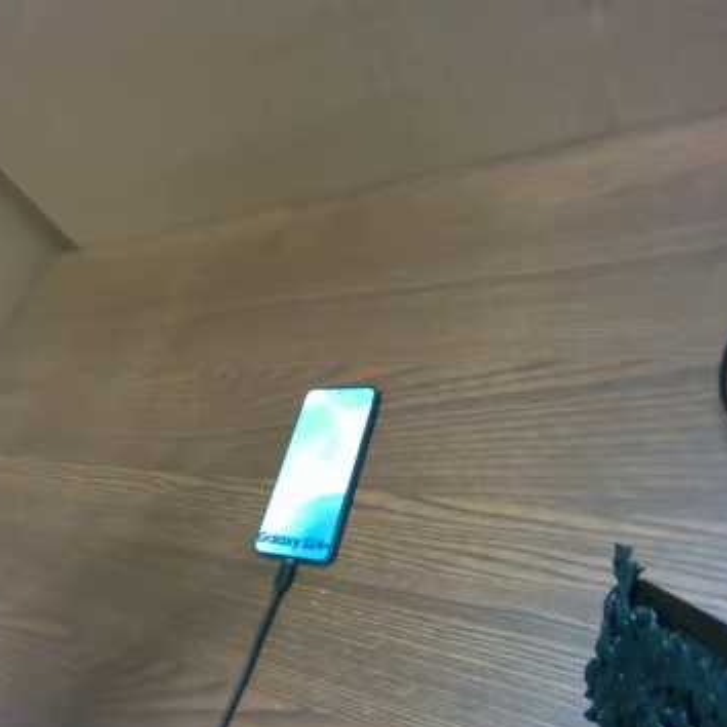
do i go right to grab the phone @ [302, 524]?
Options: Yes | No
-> Yes
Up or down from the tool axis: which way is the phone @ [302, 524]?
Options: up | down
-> down
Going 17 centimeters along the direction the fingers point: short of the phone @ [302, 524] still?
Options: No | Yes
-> Yes
